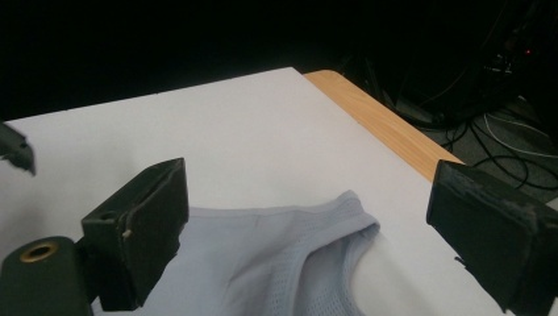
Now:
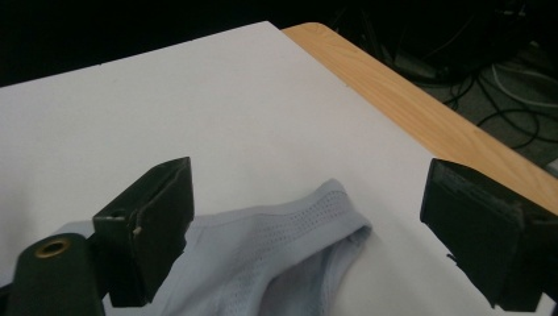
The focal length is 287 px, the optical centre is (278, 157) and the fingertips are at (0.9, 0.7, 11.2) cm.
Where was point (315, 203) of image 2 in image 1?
[337, 206]
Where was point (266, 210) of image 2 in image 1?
[301, 208]
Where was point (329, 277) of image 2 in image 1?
[348, 260]
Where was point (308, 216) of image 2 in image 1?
[333, 214]
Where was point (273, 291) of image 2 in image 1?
[308, 266]
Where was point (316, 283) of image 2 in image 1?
[338, 264]
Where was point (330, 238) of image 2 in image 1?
[349, 230]
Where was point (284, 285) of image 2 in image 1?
[315, 264]
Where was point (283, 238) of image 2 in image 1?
[315, 228]
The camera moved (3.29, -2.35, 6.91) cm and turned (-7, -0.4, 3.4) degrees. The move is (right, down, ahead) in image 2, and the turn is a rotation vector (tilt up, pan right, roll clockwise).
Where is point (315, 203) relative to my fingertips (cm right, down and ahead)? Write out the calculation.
In image 1: (337, 206)
Lens distortion: small
Without the rotation = (337, 206) rotated by (7, 0.4, -3.4) degrees = (340, 167)
Shift in y = 167 - 203 = -36 px
Pixels from centre = 167 - 157 = 10 px
Depth = (focal length × move down - pixels from centre × move ahead) / shift = (287 × (-2.35) - 10 × 6.91) / (-36) = (-674.45 - 69.1) / (-36) = -743.55 / (-36) = 20.7 cm
Right of the camera = (x - centre x) × depth / focal length = (315 - 278) × 20.7 / 287 = 2.7 cm
Down from the camera = (y - centre y) × depth / focal length = (203 - 157) × 20.7 / 287 = 3.3 cm
From the fingertips = (right, down, depth) - fingertips = (2.7, 3.3, 20.7) - (0.9, 0.7, 11.2) = (1.8, 2.6, 9.5) cm
Would the fingertips close on that exact spot? no
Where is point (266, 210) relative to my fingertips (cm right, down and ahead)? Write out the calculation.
In image 1: (301, 208)
Lens distortion: small
Without the rotation = (301, 208) rotated by (7, 0.4, -3.4) degrees = (305, 171)
Shift in x = 305 - 266 = 39 px
Pixels from centre = 305 - 278 = 27 px
Depth = (focal length × move right - pixels from centre × move ahead) / shift = (287 × 3.29 - 27 × 6.91) / 39 = (944.23 - 186.57) / 39 = 757.66 / 39 = 19.4 cm
Right of the camera = (x - centre x) × depth / focal length = (266 - 278) × 19.4 / 287 = -0.8 cm
Down from the camera = (y - centre y) × depth / focal length = (210 - 157) × 19.4 / 287 = 3.6 cm
From the fingertips = (right, down, depth) - fingertips = (-0.8, 3.6, 19.4) - (0.9, 0.7, 11.2) = (-1.7, 2.9, 8.2) cm
Would the fingertips close on that exact spot? no
